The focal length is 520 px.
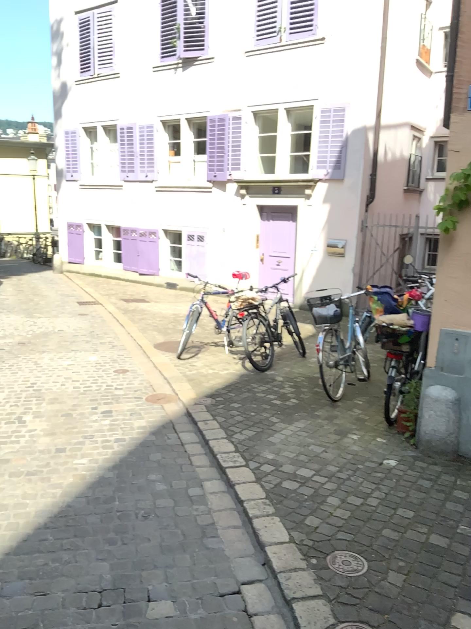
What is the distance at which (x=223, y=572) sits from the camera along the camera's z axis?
2.39 meters

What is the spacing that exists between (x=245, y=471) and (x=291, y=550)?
88cm

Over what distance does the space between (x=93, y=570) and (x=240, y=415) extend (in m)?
2.14

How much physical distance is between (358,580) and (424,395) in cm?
180

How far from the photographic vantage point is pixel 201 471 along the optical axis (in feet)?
11.1

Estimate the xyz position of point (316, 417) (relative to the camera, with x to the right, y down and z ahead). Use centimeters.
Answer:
(67, 88, 442)

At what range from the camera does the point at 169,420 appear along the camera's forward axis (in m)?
4.25

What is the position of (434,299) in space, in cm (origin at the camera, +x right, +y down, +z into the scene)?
(144, -9, 382)

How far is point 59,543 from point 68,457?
3.43 ft

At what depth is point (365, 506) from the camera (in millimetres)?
2973

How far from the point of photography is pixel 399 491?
3188 mm

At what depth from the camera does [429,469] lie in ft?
11.7

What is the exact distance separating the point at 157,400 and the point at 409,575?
281cm

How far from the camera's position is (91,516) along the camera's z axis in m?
2.82

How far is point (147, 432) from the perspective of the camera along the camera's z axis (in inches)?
157

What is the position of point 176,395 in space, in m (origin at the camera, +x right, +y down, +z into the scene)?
(-0.55, 0.76, 4.85)

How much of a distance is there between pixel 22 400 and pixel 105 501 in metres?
2.08

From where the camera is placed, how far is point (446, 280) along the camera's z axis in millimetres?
3709
